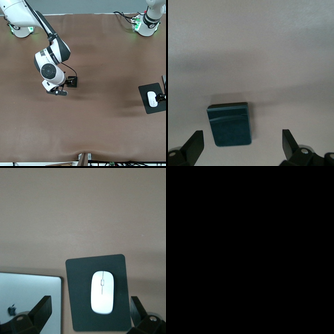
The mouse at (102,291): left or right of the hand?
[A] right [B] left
A
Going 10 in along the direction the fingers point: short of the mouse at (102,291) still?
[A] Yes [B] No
B
